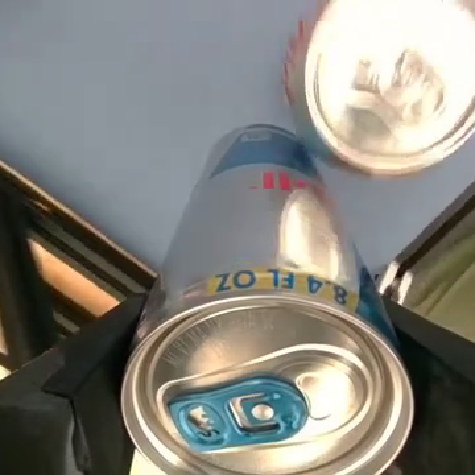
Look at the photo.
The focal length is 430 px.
**Needed: the hand-frame displacement taking the fingertips to the silver can at (271, 265).
A. 0.0 cm right, 2.4 cm up, 2.4 cm back
B. 0.0 cm right, 2.4 cm down, 2.4 cm back**
A

